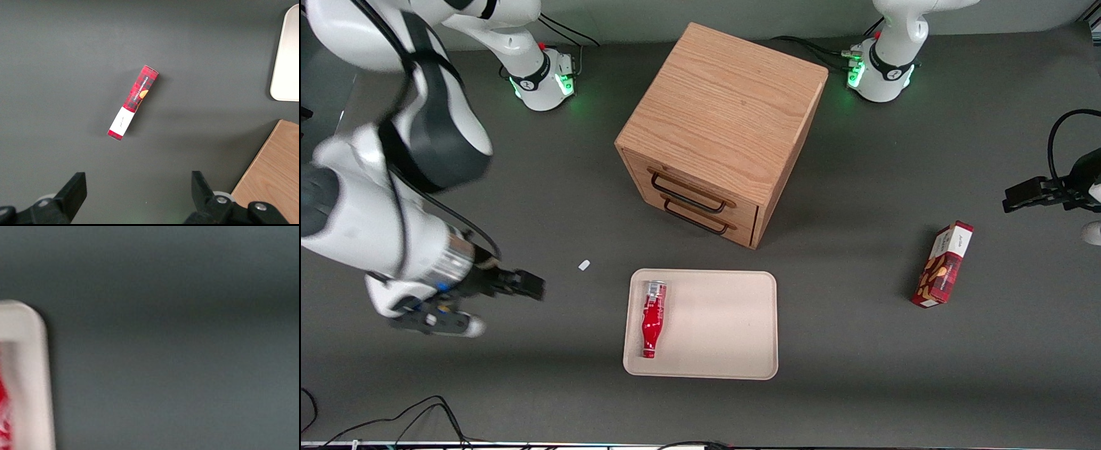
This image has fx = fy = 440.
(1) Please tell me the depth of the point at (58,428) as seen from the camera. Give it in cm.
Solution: 51.2 cm
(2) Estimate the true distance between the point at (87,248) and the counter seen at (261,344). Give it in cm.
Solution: 22.7 cm
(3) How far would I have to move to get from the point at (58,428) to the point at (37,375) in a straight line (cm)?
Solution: 6.9 cm
